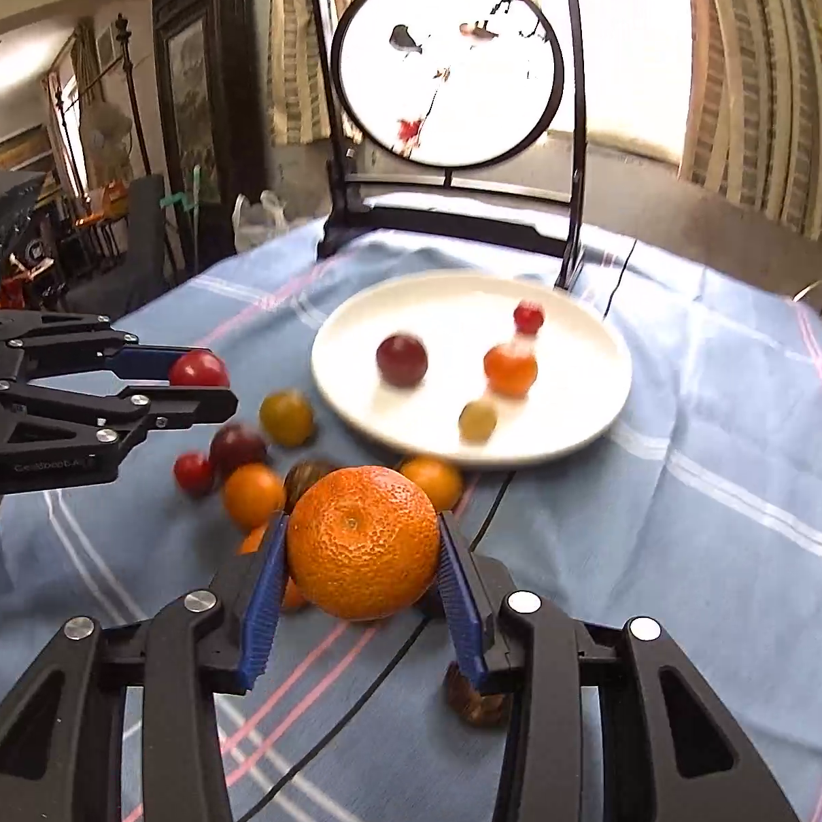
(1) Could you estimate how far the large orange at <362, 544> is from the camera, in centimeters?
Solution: ~10 cm
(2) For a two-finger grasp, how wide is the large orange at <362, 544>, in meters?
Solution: ~0.04 m
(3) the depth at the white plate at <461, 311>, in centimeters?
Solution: ~40 cm
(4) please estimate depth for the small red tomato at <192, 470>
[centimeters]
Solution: ~26 cm
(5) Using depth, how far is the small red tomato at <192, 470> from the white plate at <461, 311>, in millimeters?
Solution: ~288 mm
